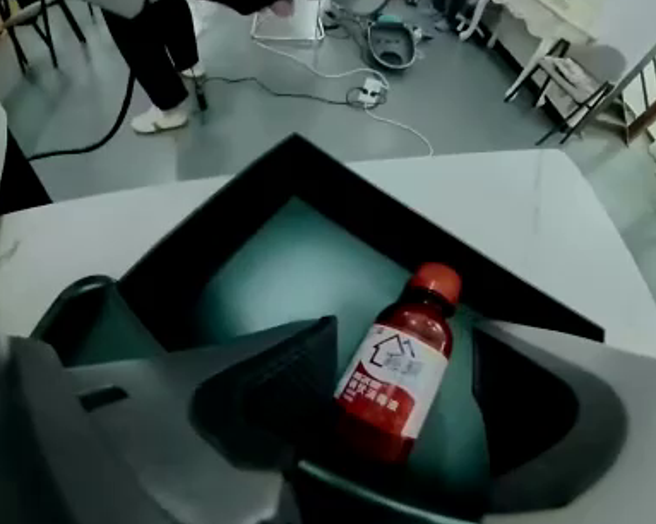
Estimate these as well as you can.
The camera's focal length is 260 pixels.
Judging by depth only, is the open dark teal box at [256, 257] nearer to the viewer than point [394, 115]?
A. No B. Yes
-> B
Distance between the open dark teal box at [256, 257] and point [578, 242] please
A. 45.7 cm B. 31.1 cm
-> B
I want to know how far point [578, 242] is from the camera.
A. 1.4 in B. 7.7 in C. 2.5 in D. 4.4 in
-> B
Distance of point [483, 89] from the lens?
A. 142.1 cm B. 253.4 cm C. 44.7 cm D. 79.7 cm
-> A
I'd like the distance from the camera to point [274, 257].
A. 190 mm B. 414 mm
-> A
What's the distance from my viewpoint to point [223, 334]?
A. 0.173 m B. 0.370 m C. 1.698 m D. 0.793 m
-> A
